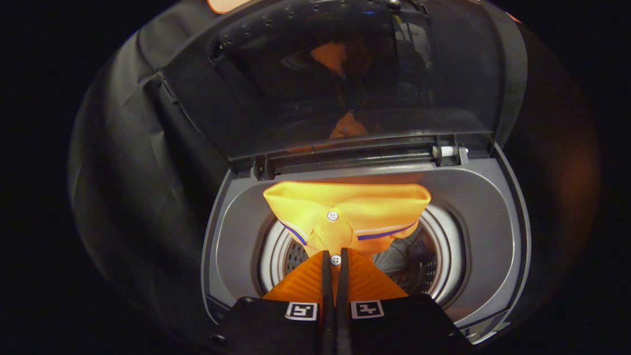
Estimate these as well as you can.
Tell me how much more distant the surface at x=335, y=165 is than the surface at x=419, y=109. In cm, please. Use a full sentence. Relative to the surface at x=419, y=109, the surface at x=335, y=165 is further back by 7.0 centimetres.
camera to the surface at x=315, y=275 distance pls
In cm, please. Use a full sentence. From where the picture was taken, the surface at x=315, y=275 is about 10.3 centimetres away.
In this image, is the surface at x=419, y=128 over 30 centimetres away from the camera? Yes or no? no
